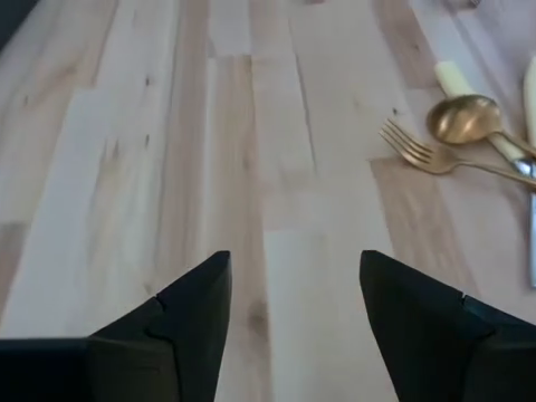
If the arm jogs its gripper a bit to the left in the camera image, does that move it away from or toward the fork seen at (432, 158)? -> away from
Suppose the fork seen at (432, 158) is slid to the left in the camera's view while the gripper stays still. Relative to the gripper, is the fork seen at (432, 158) moving away from it or toward it? -> toward it
Cropping in from just one edge, from which edge, top or bottom, would the fork seen at (432, 158) survive longer than the pale handle seen at (450, 76)? -> top
With the camera held level facing north, which way from centre lies the spoon seen at (465, 116), west or east? -> east
